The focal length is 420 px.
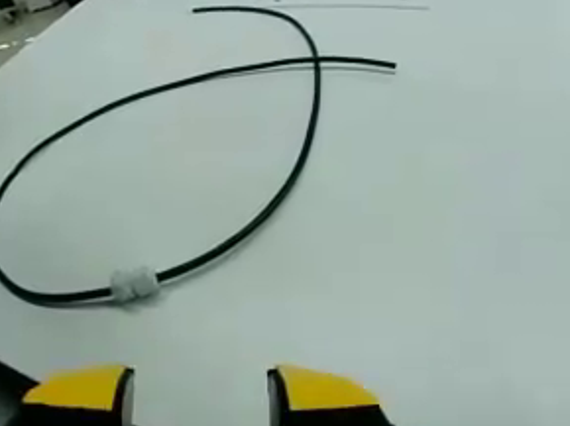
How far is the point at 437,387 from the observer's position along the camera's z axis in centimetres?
21.2

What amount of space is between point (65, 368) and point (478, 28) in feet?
1.92

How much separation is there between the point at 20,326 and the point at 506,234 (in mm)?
364

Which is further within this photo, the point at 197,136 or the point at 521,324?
the point at 197,136

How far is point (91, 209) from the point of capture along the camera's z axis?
33.4 centimetres

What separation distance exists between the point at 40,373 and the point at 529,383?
1.029ft

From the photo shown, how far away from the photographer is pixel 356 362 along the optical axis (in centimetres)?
22.9

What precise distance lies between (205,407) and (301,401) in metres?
0.15

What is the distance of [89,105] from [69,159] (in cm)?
10.5

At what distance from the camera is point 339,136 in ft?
1.18

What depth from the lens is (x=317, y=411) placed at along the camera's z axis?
0.303 ft

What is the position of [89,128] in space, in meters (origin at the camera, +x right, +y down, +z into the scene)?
(-0.216, -0.094, 0.419)

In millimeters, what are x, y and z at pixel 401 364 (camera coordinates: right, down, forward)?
(70, 87, 224)

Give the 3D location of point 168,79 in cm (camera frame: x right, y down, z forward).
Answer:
(-13.7, -16.1, 46.4)

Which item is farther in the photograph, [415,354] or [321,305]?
[321,305]

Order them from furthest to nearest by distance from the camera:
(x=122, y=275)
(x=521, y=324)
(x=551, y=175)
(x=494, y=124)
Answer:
(x=494, y=124) → (x=551, y=175) → (x=122, y=275) → (x=521, y=324)

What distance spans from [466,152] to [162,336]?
0.28 m

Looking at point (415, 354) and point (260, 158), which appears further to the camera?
point (260, 158)

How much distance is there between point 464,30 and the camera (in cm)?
47.1

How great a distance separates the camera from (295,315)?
0.25m

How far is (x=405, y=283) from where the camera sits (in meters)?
0.26

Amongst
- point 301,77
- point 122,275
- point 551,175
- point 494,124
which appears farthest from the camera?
point 301,77

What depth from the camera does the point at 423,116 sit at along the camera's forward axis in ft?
1.20
